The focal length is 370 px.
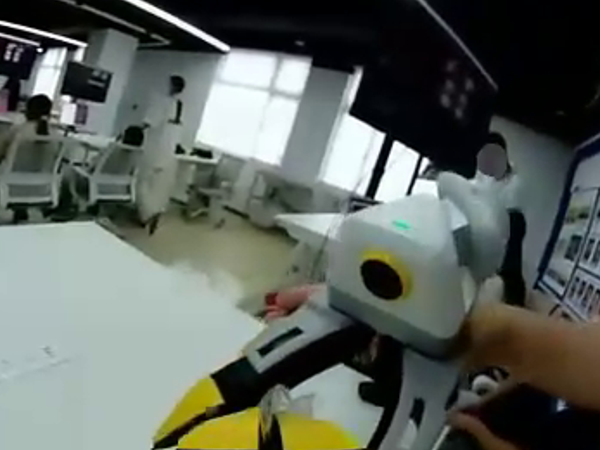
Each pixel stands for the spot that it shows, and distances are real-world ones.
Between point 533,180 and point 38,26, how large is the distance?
807.9 centimetres

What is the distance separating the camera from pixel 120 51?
18.076ft

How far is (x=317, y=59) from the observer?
16.984ft

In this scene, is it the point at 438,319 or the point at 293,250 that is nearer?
the point at 438,319

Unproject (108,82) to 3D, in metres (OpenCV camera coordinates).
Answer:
(-1.940, -1.502, 3.197)

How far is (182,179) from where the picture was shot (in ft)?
15.712

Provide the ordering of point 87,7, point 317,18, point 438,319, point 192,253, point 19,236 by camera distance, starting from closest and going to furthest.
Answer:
point 438,319 < point 19,236 < point 192,253 < point 317,18 < point 87,7

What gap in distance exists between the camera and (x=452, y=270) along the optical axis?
0.147 m

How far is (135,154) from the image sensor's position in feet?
9.213

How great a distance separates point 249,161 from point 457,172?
14.874ft

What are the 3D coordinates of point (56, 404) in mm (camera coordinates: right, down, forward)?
(-333, 246, 378)

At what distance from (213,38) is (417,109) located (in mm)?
5300

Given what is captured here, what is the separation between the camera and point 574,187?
130.59 inches

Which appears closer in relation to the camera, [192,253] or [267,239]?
[192,253]

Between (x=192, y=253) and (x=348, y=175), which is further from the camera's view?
(x=348, y=175)

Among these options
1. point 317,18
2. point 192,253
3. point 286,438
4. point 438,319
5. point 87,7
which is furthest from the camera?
point 87,7

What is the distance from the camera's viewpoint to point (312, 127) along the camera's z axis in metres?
5.195

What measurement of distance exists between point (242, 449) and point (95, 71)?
389.9cm

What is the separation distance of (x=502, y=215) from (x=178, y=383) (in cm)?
55.0

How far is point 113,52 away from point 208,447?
699.1 centimetres

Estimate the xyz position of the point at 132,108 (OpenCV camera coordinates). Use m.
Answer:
(-3.141, -2.262, 6.197)

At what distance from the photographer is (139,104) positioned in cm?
614.7

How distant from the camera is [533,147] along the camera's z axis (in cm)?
384.5
